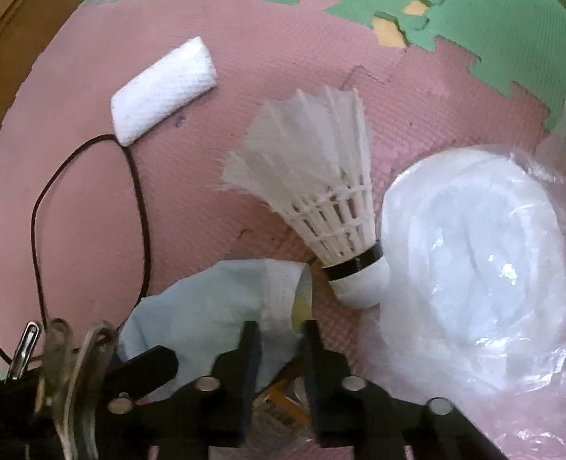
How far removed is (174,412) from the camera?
6.4cm

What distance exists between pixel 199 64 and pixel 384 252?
151mm

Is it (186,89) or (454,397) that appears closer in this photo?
(454,397)

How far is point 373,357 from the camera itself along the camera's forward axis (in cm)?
11.5

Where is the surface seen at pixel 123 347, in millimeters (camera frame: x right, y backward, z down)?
(-89, -131, 63)

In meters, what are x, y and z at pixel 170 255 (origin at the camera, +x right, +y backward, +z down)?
(-0.066, -0.159, 0.014)

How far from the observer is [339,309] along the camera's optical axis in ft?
0.422

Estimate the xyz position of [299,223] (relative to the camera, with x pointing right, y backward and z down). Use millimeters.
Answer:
(6, -110, -3)

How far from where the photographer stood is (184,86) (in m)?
0.153

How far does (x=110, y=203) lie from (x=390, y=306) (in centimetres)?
18.9

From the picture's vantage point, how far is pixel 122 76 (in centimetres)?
20.0

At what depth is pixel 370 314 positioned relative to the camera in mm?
118

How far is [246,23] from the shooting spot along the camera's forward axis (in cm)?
17.3

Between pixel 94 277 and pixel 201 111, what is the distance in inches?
5.48

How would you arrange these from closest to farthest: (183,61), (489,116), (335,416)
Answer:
1. (335,416)
2. (489,116)
3. (183,61)

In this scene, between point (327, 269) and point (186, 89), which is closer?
point (327, 269)

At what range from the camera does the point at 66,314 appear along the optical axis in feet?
0.600

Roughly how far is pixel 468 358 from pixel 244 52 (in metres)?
0.215

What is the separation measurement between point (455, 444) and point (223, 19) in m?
0.275

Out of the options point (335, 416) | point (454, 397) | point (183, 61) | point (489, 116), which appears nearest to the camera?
point (335, 416)

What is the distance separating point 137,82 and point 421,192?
190 millimetres

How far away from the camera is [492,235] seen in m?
0.097

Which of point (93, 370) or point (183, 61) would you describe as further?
point (183, 61)
